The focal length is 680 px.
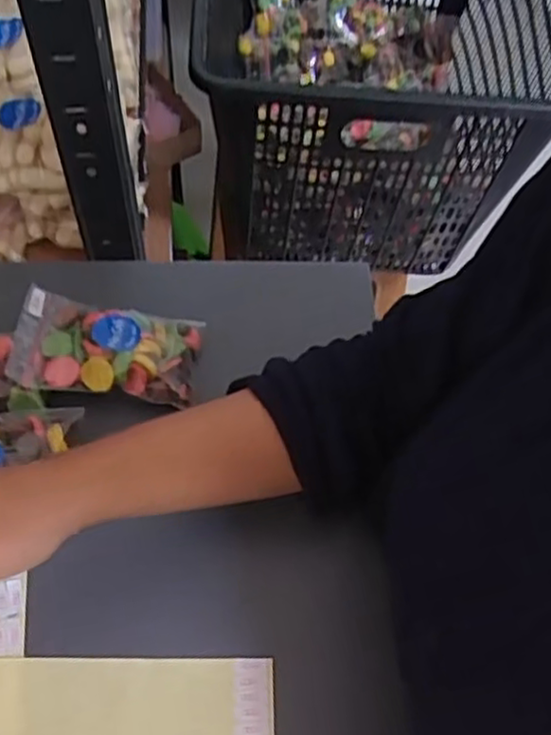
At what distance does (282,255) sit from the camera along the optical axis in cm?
102.7

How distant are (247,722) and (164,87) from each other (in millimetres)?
1036

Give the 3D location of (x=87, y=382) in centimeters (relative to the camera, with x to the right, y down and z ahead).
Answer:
(-11.5, 1.2, 41.5)

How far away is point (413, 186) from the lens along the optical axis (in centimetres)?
90.2

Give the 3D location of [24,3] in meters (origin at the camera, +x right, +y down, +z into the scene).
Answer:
(-0.125, -0.171, 0.375)

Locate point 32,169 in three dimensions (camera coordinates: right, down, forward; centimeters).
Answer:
(-16.6, -12.7, 49.0)

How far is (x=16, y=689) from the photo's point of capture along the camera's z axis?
32.7 centimetres

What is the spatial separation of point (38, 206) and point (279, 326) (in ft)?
0.63

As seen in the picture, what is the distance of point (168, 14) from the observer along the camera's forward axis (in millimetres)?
1365

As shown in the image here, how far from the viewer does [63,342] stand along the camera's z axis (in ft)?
1.39

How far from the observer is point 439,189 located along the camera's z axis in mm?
913

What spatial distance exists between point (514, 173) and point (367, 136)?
193 millimetres

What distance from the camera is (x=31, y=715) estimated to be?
321 millimetres

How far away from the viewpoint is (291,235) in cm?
100.0

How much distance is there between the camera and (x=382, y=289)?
1205mm

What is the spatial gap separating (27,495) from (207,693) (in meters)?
0.15

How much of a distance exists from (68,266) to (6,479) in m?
0.24
